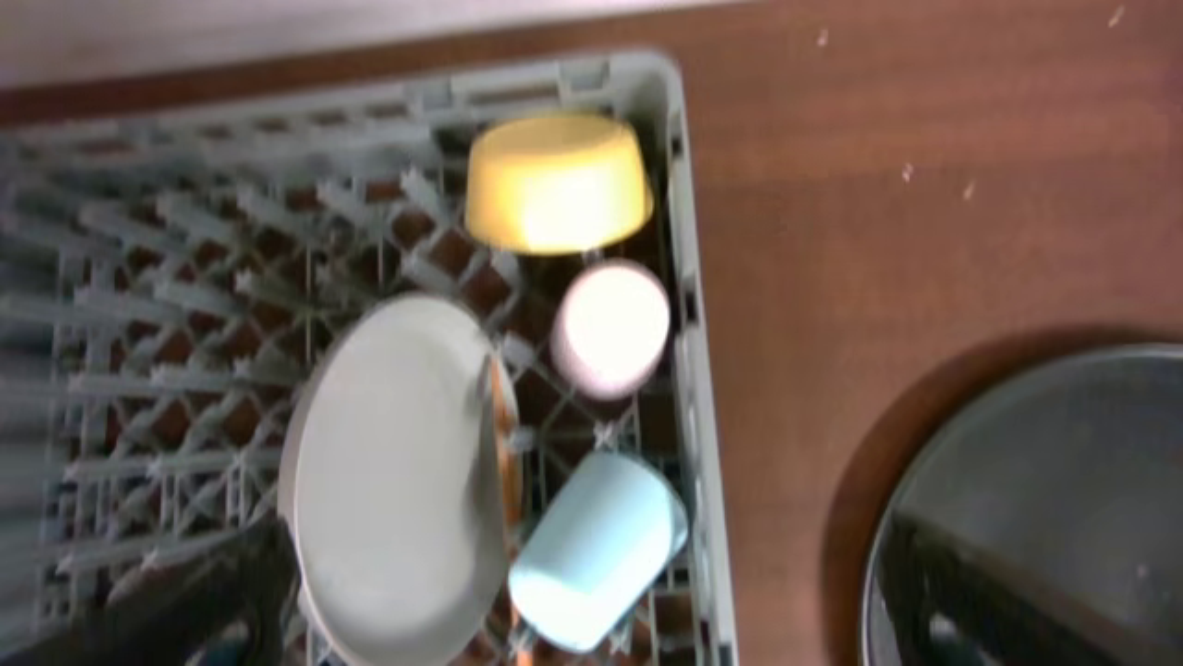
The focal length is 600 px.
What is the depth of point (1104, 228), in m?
0.404
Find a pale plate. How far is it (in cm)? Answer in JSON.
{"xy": [400, 480], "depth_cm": 30.9}
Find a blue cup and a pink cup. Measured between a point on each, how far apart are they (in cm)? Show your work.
Blue cup: at (597, 552), depth ≈ 30.1 cm
Pink cup: at (610, 328), depth ≈ 31.6 cm
Difference in the image plane ≈ 11.3 cm
Depth difference = 31.6 - 30.1 = 1.5 cm
Straight-line distance = √(difference in the image plane² + depth difference²) = √(11.3² + 1.5²) = 11.4 cm
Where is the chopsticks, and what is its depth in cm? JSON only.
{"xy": [501, 444], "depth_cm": 35.1}
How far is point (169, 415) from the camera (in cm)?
43.9
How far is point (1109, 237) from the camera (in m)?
0.402
